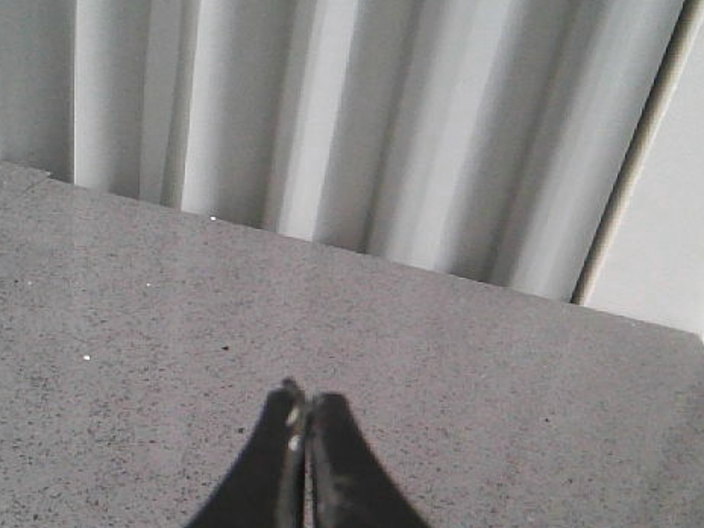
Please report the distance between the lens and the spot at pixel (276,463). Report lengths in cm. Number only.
8.9
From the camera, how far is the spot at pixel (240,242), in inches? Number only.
29.0
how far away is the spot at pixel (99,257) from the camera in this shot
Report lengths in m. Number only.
0.662
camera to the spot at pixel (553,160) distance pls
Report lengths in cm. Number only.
70.5
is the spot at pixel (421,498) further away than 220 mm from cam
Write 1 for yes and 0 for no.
1
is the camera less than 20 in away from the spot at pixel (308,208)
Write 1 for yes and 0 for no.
0
